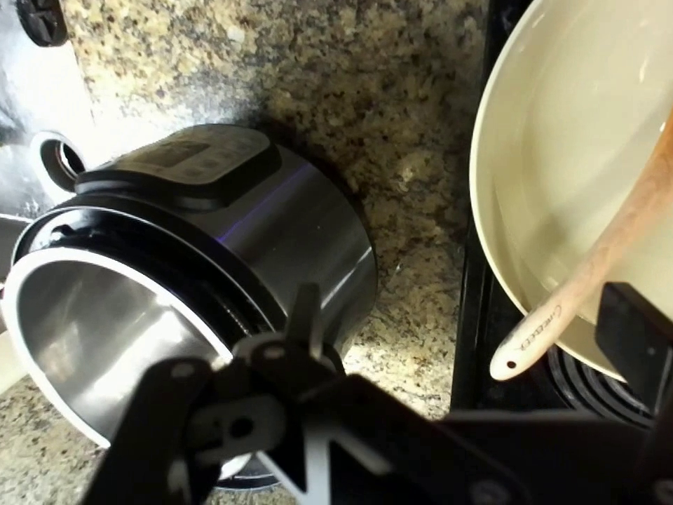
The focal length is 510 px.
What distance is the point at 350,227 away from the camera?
0.41 metres

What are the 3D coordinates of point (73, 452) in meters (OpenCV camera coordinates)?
(-0.322, 0.245, 0.652)

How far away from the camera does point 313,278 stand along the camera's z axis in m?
0.36

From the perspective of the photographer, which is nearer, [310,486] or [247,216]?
[310,486]

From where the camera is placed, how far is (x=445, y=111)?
39.7cm

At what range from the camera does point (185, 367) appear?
0.11 meters

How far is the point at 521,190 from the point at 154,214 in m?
0.23

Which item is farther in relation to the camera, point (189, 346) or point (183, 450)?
point (189, 346)

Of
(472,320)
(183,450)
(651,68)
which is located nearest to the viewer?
(183,450)

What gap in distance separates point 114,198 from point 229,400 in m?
0.24

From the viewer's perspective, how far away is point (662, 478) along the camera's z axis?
0.07 metres

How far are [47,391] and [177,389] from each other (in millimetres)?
363

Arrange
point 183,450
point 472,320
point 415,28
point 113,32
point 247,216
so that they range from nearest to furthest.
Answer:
1. point 183,450
2. point 247,216
3. point 415,28
4. point 472,320
5. point 113,32

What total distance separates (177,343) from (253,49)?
250 mm

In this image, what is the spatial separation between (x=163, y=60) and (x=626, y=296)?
1.477 ft

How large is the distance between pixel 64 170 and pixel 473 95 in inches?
28.34

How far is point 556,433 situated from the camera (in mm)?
90

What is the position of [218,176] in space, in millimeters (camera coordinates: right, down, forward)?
(-76, -49, 337)

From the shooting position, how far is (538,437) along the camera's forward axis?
0.09 m

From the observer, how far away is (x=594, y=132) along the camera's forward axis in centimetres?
29.3

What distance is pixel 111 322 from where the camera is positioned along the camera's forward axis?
40.8 centimetres

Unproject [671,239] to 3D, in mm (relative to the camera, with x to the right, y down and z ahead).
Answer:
(210, -8, 310)

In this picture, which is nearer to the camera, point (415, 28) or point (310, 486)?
point (310, 486)
